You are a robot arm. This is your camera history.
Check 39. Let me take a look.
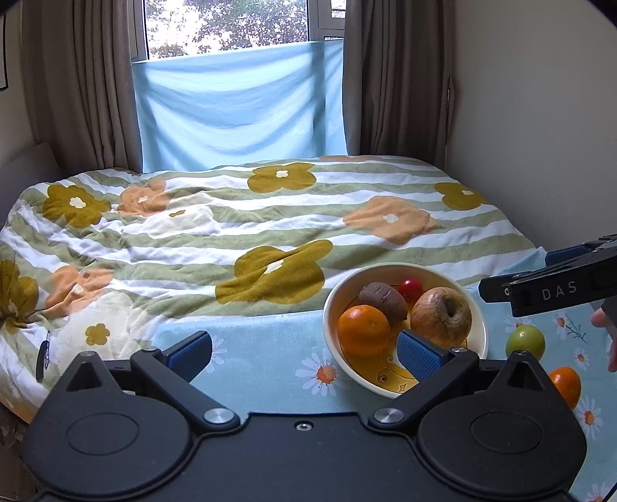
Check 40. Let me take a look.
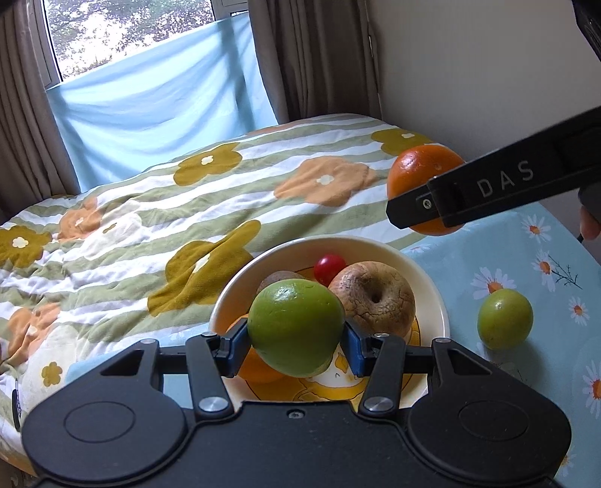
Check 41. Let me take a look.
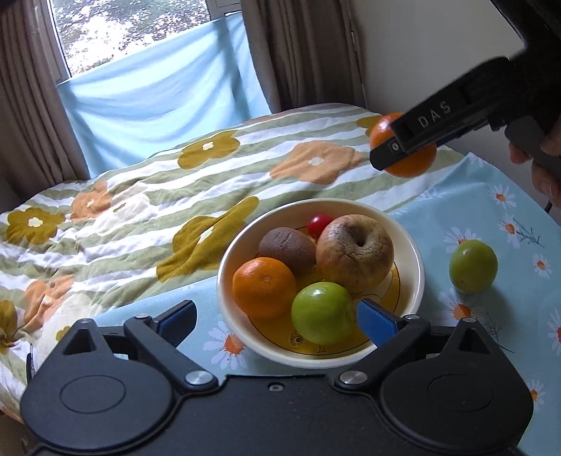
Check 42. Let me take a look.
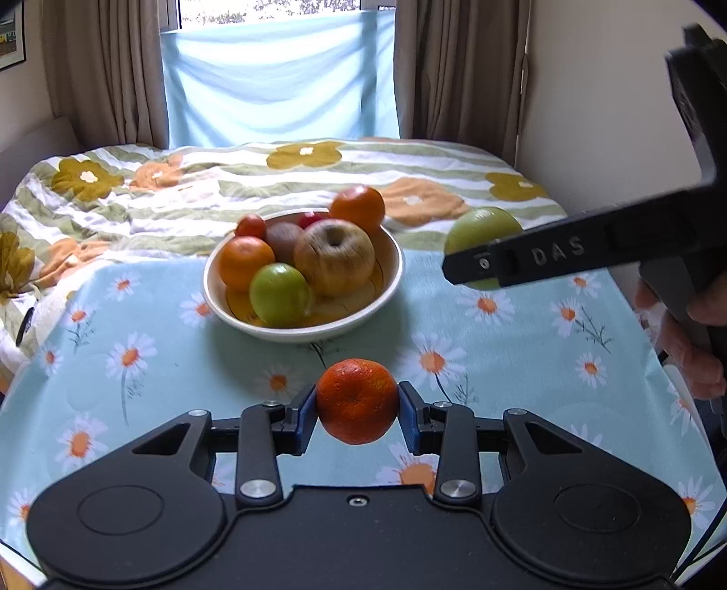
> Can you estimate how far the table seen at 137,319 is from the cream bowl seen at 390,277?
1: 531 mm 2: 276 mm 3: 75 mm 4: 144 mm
2
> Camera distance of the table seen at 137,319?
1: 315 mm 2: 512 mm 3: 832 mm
1
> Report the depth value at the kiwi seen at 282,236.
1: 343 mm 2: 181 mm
1
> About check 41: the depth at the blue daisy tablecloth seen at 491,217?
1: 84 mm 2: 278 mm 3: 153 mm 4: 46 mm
2
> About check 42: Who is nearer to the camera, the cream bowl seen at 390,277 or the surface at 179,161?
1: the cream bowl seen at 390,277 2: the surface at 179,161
1
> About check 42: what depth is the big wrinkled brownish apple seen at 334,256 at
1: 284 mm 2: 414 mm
1
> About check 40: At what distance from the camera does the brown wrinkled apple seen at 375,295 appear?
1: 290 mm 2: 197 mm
2
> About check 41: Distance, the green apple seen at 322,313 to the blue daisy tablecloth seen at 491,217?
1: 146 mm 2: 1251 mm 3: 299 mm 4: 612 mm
3
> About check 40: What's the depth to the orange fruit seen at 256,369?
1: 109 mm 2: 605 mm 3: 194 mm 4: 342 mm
3
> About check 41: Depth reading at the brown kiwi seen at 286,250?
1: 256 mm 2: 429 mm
1
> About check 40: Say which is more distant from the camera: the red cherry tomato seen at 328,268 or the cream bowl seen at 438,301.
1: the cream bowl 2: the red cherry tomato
2
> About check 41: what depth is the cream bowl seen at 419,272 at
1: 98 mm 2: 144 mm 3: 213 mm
3
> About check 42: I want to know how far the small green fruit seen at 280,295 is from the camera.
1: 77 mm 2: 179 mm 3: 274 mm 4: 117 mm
3
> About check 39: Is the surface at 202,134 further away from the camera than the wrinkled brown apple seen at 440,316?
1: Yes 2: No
1
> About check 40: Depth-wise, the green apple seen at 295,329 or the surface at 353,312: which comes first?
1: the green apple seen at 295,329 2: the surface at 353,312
1
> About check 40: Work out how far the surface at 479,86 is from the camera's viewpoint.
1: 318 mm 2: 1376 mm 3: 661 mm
3
